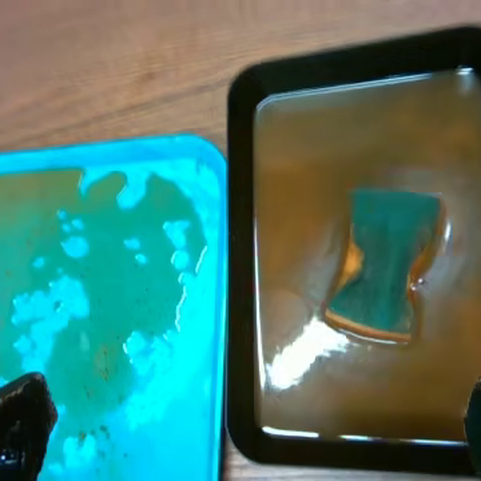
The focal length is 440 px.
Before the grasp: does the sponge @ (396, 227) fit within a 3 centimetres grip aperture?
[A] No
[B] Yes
[A] No
